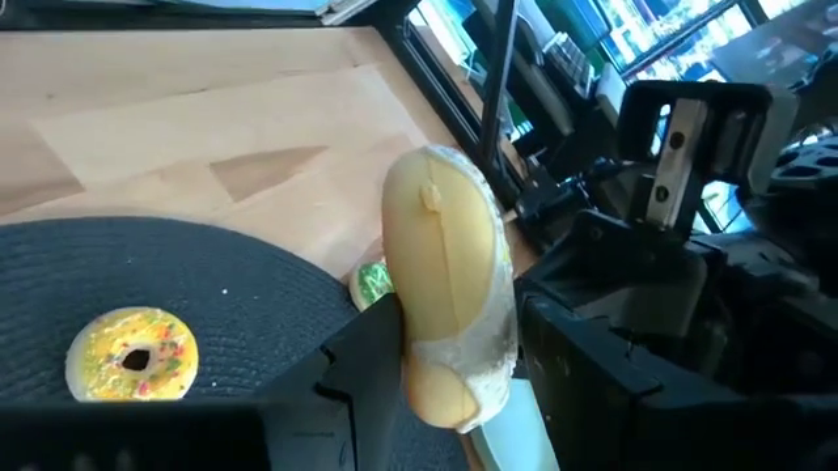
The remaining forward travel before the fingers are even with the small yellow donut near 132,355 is 52 mm.
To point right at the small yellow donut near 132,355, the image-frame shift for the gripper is down.
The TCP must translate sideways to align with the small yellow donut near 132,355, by 134 mm left.
